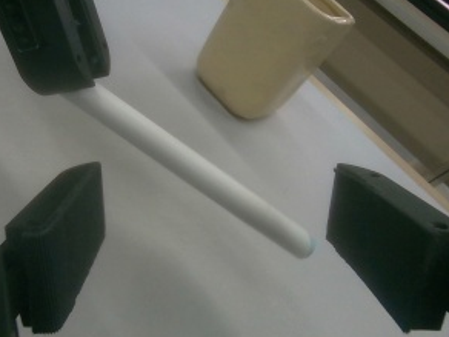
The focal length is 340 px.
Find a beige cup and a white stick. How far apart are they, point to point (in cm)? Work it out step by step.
Beige cup: at (282, 26), depth ≈ 25.0 cm
White stick: at (96, 100), depth ≈ 12.7 cm
Gap in the image plane ≈ 13.2 cm
Depth gap = 25.0 − 12.7 = 12.3 cm
Straight-line distance = √(gap in the image plane² + depth gap²) = √(13.2² + 12.3²) = 18.0 cm
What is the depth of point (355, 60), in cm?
152.4
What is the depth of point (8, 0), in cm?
10.3
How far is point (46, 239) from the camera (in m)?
0.06
